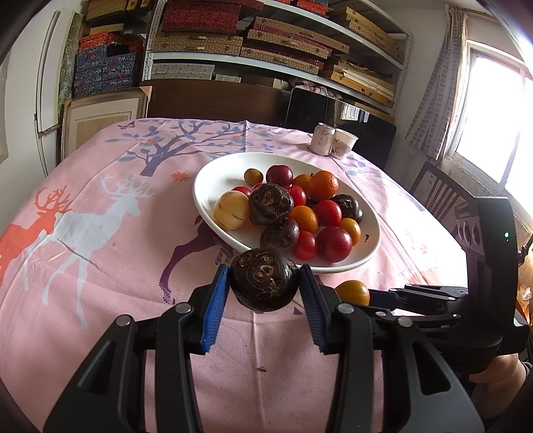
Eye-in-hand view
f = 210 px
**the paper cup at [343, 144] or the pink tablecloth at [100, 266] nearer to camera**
the pink tablecloth

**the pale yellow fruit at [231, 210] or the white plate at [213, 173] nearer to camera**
the pale yellow fruit

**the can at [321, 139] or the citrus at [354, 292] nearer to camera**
the citrus

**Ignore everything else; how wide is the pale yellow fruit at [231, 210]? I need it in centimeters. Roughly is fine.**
around 4 cm

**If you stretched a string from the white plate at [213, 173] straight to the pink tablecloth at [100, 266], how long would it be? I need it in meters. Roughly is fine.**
around 0.19 m

